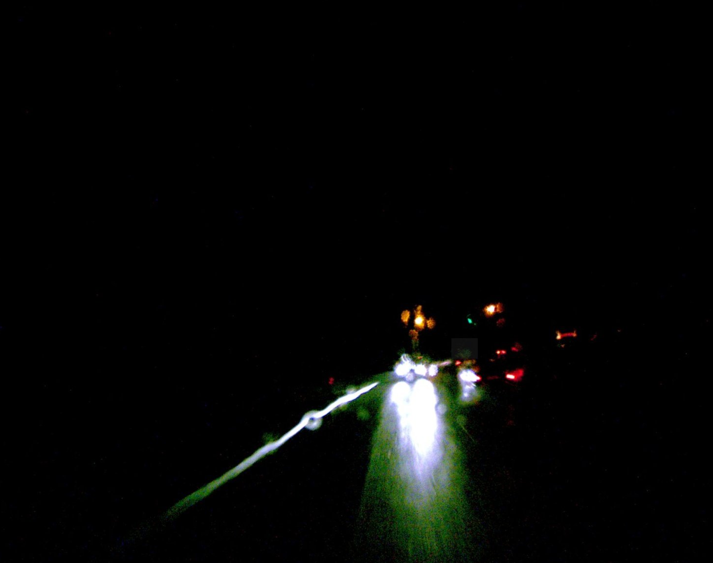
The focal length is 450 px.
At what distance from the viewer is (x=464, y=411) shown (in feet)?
39.7

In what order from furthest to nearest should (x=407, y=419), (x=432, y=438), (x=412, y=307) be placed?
(x=412, y=307) > (x=407, y=419) > (x=432, y=438)

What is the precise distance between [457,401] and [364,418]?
4180mm

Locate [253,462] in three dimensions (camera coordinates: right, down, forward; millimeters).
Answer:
(-1658, 2843, 6848)

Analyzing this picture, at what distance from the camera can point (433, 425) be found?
32.5ft

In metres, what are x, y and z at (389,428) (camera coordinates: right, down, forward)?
(0.77, 3.45, 10.17)

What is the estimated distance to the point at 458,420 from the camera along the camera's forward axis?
1049 centimetres

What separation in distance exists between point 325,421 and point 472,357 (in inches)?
1318

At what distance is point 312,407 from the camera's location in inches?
558

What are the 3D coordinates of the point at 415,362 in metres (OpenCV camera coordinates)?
(4.39, 5.90, 32.43)

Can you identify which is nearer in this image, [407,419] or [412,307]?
[407,419]

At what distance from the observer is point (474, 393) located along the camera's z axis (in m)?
16.6

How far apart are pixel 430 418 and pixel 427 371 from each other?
2101cm

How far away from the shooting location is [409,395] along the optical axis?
18.1 m

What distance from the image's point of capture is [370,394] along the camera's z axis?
2056 centimetres

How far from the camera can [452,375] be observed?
3286 centimetres

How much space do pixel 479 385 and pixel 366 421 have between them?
6008 millimetres

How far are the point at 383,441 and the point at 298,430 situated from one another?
2185 millimetres

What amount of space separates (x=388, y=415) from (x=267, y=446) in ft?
16.4

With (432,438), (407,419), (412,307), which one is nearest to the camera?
(432,438)

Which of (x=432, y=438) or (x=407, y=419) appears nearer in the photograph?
(x=432, y=438)

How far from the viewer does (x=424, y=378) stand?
3025 cm
